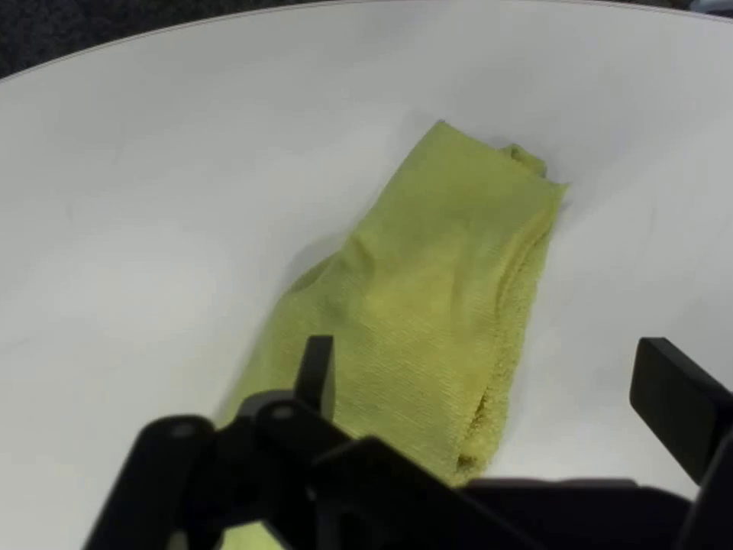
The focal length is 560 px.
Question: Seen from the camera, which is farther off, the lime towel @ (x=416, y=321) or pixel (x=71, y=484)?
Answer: Pixel (x=71, y=484).

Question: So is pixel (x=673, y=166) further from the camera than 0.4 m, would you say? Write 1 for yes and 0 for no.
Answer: 0

